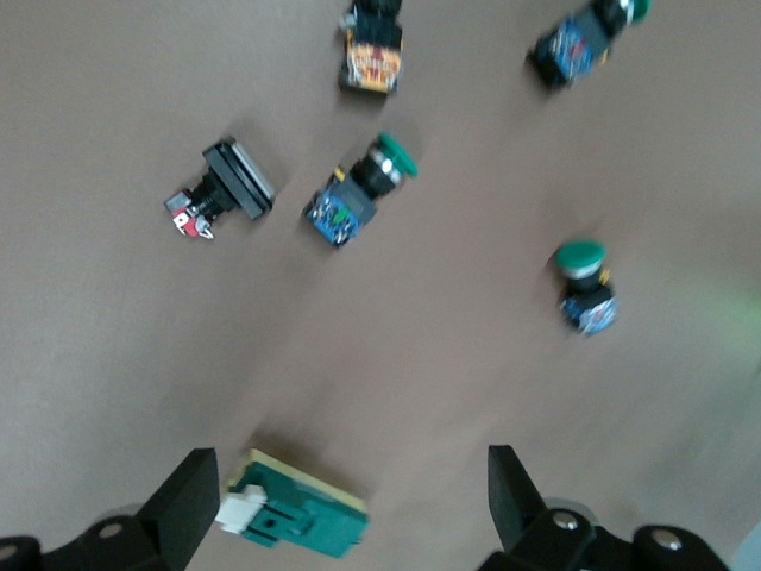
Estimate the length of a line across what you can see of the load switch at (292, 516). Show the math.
Physical span ≈ 5.3 cm
Opposite edges: (282, 539), (312, 476)
Apparent span = √((312 - 282)² + (539 - 476)²) = 70 px
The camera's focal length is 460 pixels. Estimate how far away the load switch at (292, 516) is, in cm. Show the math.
Depth = focal length × physical span / apparent span = 460 × 5.3 / 70 = 34.8 cm
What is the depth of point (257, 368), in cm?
35.2
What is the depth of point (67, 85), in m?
0.266
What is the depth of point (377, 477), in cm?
41.6
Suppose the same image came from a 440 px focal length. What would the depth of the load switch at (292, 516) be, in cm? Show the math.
Depth = focal length × physical span / apparent span = 440 × 5.3 / 70 = 33.3 cm
